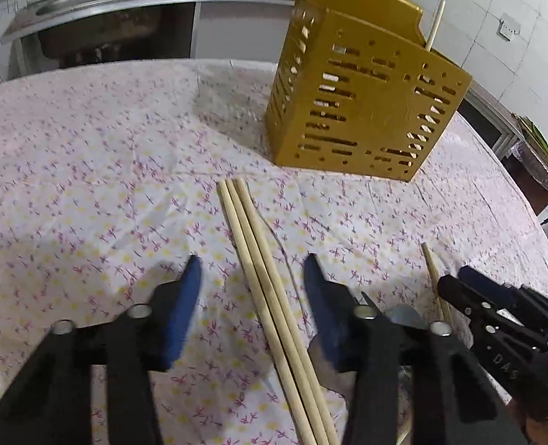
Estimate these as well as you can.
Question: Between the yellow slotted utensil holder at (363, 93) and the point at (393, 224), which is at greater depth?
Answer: The point at (393, 224) is the more distant one.

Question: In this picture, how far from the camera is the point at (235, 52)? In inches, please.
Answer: Maybe 37.3 in.

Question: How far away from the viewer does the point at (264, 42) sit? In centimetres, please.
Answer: Close to 100.4 cm.

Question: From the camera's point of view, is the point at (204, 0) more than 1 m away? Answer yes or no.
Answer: no

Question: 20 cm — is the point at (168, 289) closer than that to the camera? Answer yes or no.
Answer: yes

